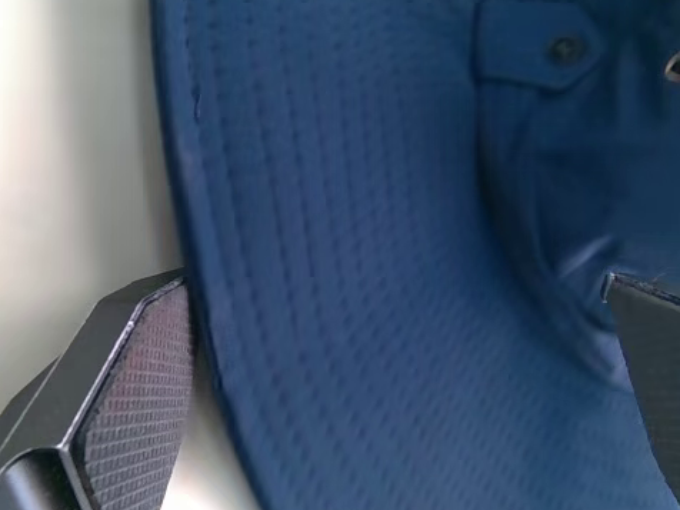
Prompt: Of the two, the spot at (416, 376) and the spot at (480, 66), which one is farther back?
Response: spot at (480, 66)

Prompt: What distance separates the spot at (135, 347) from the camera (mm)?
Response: 68

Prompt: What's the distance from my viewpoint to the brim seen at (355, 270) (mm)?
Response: 112

